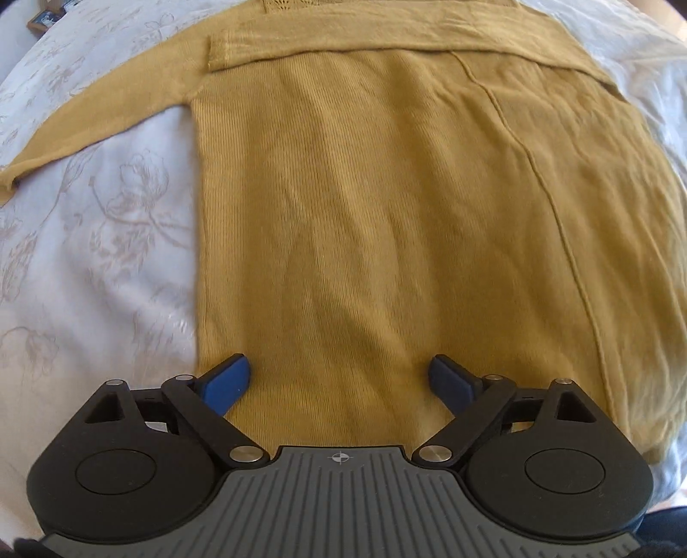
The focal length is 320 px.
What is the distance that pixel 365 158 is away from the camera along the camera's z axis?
161 millimetres

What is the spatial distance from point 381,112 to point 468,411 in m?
0.169

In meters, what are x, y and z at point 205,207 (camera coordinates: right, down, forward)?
(-0.073, -0.043, 0.159)

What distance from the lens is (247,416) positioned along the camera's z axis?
131mm

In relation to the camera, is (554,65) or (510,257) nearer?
(510,257)

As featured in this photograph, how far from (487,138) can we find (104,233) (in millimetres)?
244

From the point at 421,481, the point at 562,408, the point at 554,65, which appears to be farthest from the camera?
the point at 554,65

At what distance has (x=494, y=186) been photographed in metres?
0.149

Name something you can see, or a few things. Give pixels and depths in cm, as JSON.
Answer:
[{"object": "mustard-yellow knit sweater", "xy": [386, 222], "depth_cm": 15.0}, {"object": "white floral bedsheet", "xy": [98, 240], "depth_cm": 15.9}]

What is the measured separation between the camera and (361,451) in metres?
0.063

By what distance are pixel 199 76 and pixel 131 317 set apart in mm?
195

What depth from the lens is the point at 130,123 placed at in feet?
0.617

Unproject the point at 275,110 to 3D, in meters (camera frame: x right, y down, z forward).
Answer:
(-0.042, -0.113, 0.178)

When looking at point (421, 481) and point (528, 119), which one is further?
point (528, 119)

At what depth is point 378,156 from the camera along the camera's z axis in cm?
16.1

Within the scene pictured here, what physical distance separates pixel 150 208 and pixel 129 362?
9.1cm

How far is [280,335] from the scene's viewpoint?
13.8cm

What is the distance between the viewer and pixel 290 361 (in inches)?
5.31
